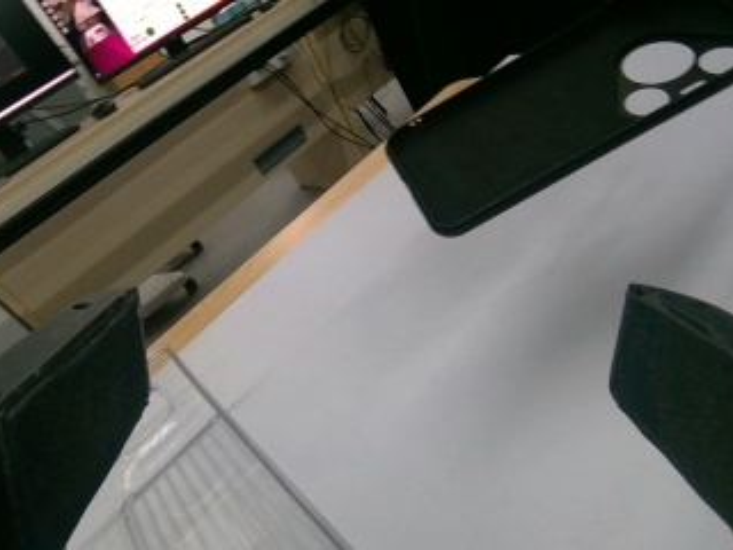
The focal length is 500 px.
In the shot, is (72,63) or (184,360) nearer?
(184,360)

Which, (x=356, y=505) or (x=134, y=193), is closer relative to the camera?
(x=356, y=505)

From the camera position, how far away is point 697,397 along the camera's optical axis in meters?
0.080

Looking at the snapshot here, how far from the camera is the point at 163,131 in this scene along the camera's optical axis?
107.5 cm

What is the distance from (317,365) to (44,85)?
1.630 metres

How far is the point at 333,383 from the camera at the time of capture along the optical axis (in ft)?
1.136

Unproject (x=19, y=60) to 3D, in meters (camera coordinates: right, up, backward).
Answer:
(-1.063, 0.658, -1.426)

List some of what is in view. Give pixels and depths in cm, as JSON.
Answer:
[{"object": "wooden desk", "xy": [122, 218], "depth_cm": 136.9}]

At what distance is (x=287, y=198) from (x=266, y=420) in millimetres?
2003

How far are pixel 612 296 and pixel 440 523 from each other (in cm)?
16.4

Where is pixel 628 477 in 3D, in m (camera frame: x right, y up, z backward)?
(0.114, -0.089, -0.227)

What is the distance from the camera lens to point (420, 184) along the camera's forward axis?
0.863 feet

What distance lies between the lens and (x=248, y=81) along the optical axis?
1501 mm

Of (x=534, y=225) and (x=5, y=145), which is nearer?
(x=534, y=225)

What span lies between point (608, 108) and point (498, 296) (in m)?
0.138

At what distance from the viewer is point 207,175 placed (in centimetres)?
150.6

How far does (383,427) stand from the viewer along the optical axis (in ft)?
0.986

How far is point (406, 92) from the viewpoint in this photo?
157.9 cm
